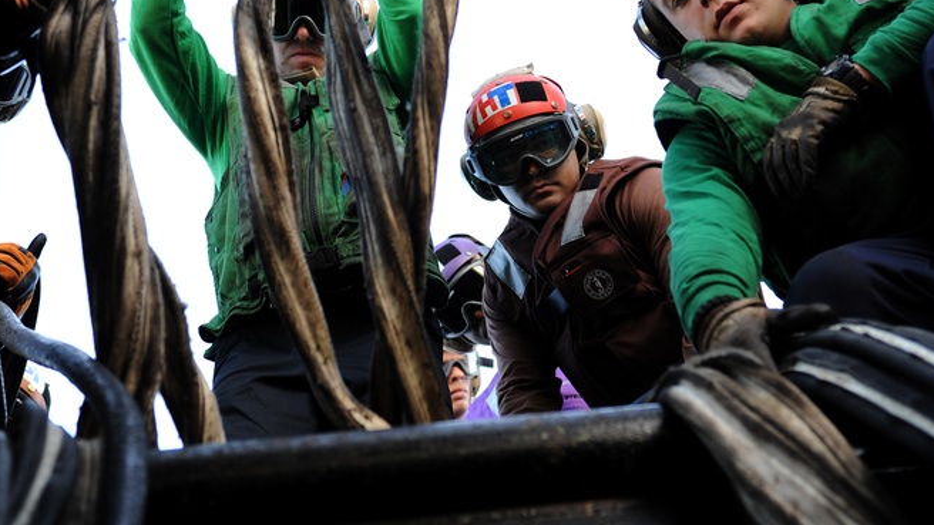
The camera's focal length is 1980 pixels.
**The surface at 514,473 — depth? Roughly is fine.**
1.92 m

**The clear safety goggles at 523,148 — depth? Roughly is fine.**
3.66 m

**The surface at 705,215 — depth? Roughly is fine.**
2.65 m

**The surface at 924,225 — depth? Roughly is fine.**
2.60 m

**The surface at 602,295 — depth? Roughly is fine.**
3.28 m

